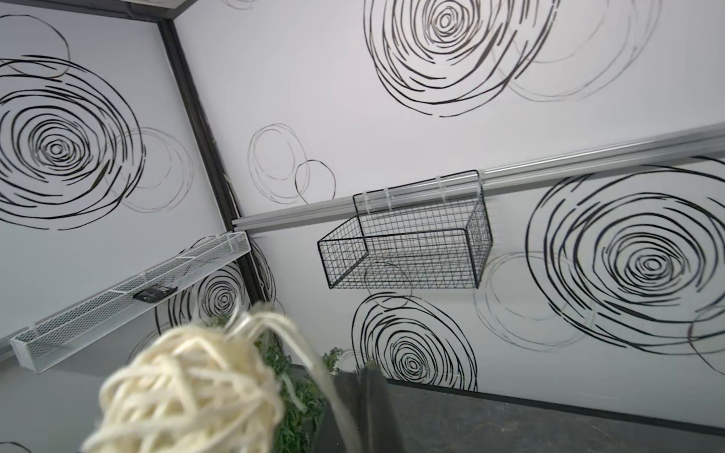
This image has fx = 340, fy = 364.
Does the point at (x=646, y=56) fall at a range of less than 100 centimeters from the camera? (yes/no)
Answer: Yes.
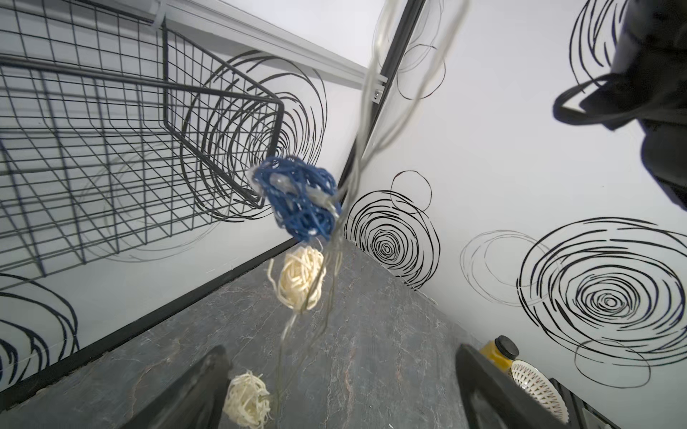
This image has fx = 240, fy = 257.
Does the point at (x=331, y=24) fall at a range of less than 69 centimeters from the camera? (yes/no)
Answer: Yes.
